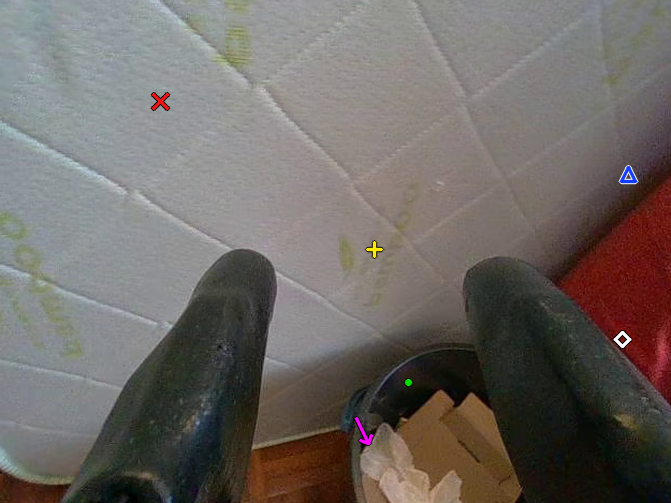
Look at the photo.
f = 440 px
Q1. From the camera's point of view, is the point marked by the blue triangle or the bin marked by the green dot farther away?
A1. The bin marked by the green dot.

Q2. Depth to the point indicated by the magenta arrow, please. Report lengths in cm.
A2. 55.6 centimeters.

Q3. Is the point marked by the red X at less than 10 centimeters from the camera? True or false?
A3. False.

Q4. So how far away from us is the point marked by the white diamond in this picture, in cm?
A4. 44.5 centimeters.

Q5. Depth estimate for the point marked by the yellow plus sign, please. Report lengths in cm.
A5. 40.0 centimeters.

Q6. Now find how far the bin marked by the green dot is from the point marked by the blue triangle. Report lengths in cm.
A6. 32.6 centimeters.

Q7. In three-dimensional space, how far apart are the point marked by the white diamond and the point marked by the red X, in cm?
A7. 47.5 centimeters.

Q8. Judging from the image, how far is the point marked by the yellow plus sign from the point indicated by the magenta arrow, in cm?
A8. 29.3 centimeters.

